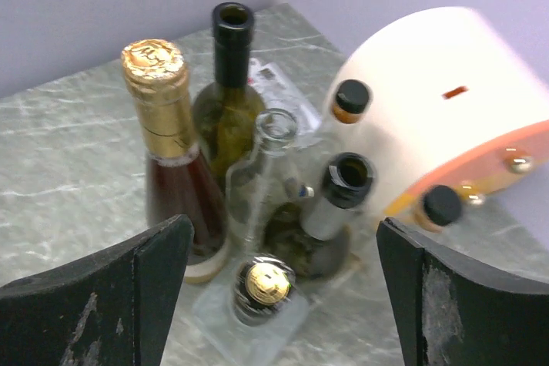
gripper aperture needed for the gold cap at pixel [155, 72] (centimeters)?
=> Around 2.6 centimeters, I'd say.
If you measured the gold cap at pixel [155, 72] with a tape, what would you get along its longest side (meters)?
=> It's 0.068 meters long.
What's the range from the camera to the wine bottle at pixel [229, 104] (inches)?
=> 11.0 inches, roughly.
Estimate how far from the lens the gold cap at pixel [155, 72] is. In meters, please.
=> Around 0.149 meters.
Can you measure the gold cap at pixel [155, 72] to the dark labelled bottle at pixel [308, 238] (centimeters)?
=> Best guess: 14.7 centimeters.
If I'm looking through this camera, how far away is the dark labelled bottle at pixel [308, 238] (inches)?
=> Estimated at 9.5 inches.
